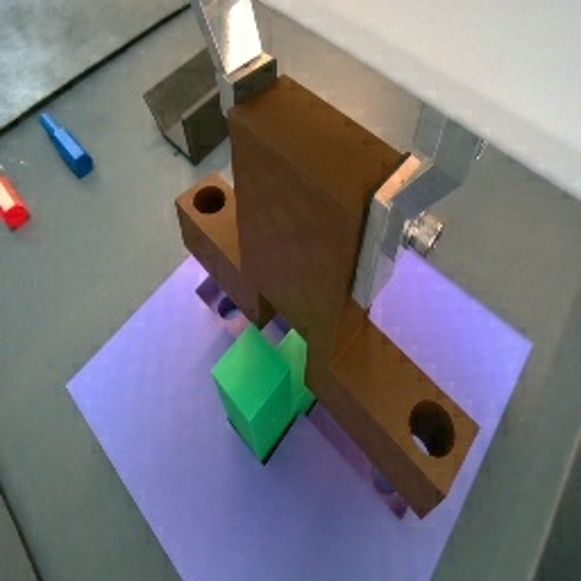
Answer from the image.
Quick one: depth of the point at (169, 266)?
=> Its depth is about 35.4 centimetres.
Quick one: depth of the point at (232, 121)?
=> Its depth is about 13.7 centimetres.
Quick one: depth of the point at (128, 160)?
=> Its depth is about 42.5 centimetres.
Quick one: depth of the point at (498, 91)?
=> Its depth is about 5.9 centimetres.
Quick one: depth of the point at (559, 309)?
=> Its depth is about 31.2 centimetres.
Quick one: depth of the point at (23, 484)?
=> Its depth is about 27.2 centimetres.
